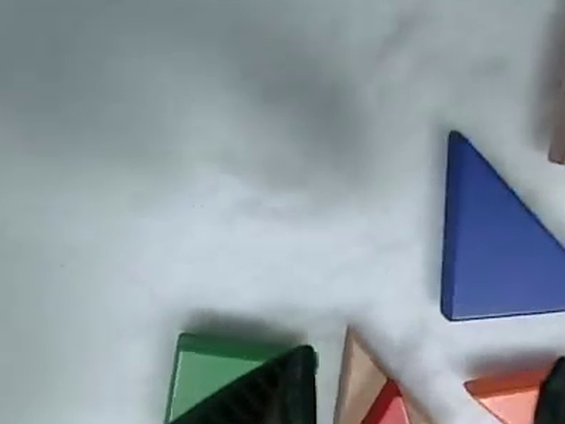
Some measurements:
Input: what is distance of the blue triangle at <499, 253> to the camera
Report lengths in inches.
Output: 7.1 in
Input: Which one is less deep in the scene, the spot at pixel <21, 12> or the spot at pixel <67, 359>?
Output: the spot at pixel <21, 12>
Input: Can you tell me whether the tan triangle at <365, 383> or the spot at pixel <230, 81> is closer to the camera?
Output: the spot at pixel <230, 81>
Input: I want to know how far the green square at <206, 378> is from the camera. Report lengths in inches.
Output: 6.6 in
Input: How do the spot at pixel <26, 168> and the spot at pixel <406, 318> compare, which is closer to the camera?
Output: the spot at pixel <26, 168>
